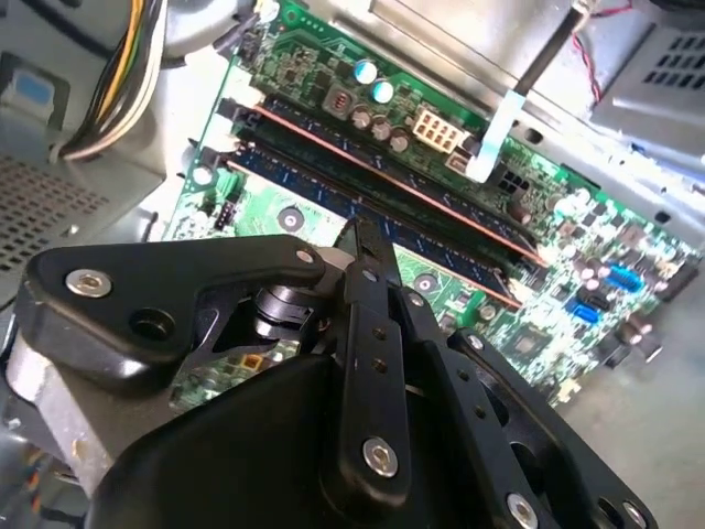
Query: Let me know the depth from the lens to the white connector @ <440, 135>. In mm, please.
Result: 181 millimeters
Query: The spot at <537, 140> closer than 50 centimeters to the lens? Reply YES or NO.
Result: YES
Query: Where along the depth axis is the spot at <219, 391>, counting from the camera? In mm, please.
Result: 251 millimeters
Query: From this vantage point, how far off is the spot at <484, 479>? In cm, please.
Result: 6.6 centimeters
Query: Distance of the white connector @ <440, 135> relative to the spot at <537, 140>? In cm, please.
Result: 5.4 centimeters
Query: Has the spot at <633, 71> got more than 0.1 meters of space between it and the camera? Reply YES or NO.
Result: YES
